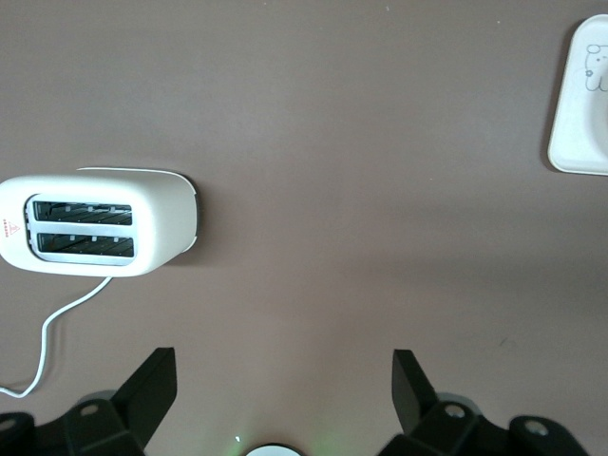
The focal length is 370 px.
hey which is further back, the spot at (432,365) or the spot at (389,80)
the spot at (432,365)

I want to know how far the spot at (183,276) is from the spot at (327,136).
343 mm

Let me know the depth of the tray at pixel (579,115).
555 mm

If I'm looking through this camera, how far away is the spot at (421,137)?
578 mm

